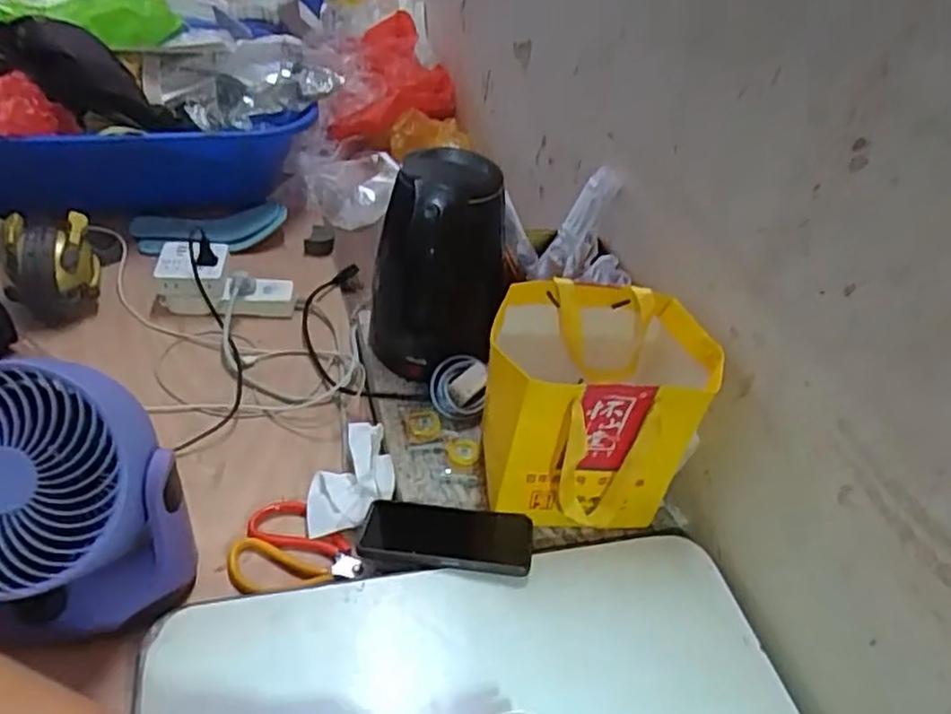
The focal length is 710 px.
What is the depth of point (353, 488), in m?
0.73
